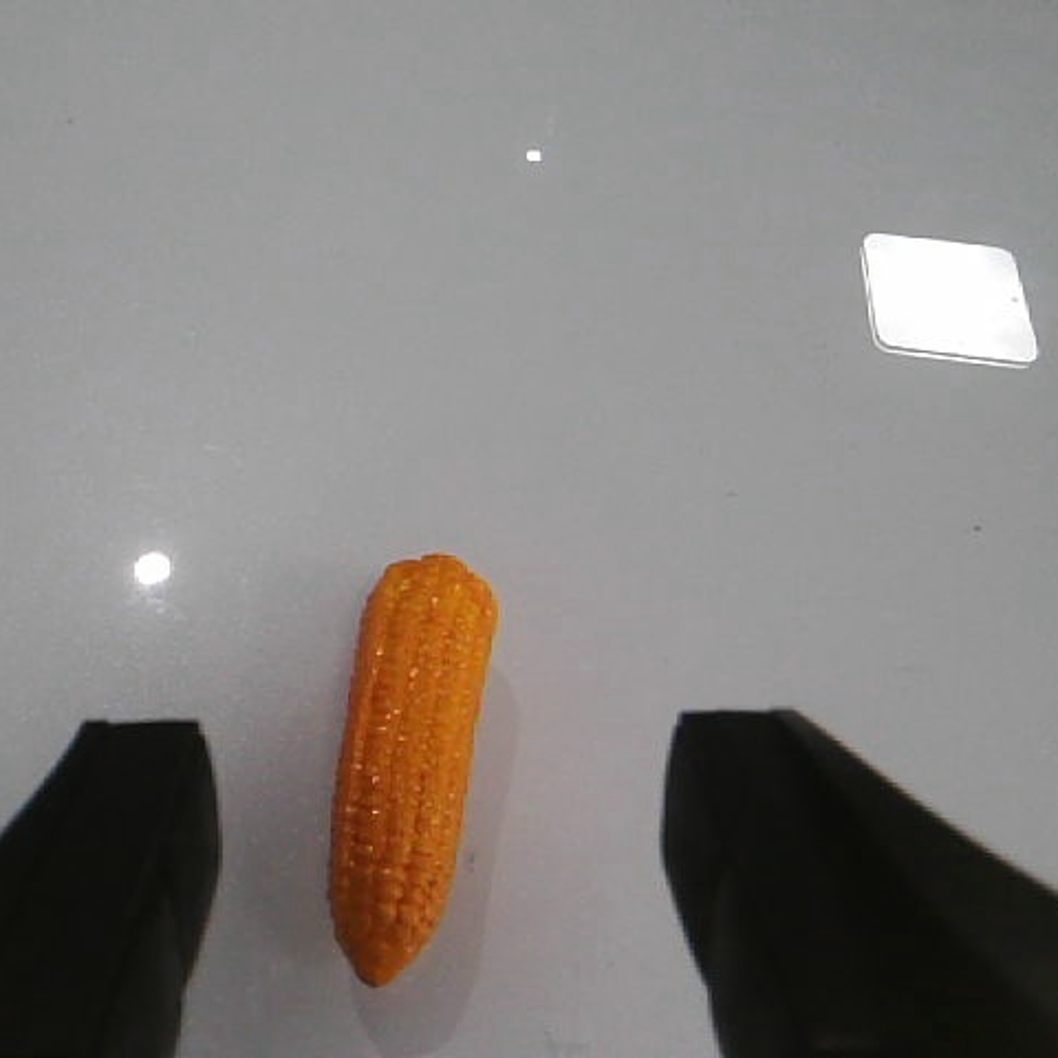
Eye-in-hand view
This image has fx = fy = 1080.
In the real world, how wide is the corn in centimetres?

Probably around 4.1 centimeters.

Estimate the actual length of the corn. Answer in centimetres.

Roughly 13.8 centimeters.

What's the distance to the corn from the camera position in centimetres?

Roughly 33.2 centimeters.

